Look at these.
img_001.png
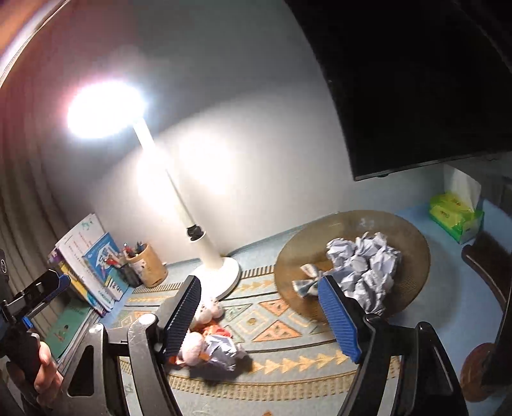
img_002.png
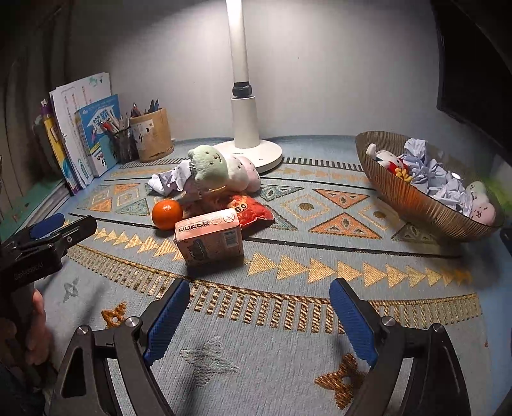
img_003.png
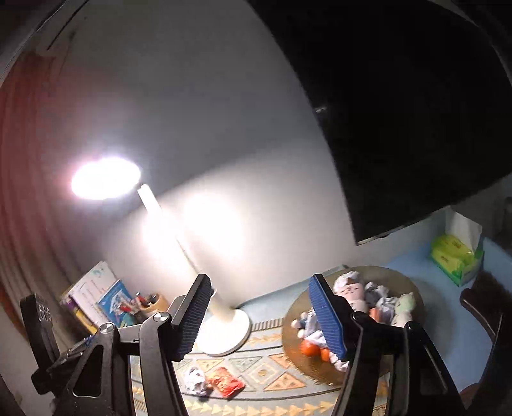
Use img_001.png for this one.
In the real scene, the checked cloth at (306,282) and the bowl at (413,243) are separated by 208 mm, point to point.
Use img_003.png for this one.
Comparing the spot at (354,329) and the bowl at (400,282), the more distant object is the bowl at (400,282).
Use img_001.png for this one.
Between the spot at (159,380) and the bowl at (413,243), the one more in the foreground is the spot at (159,380).
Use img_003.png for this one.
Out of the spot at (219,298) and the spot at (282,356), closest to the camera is the spot at (282,356).
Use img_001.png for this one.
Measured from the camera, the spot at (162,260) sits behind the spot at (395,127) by 364 mm.
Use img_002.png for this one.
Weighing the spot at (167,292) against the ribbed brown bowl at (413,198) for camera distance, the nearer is the spot at (167,292).
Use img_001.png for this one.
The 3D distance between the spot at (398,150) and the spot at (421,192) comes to 239 mm.
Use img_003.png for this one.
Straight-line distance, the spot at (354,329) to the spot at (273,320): 452 mm.
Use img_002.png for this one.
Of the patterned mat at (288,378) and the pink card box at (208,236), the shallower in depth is the patterned mat.
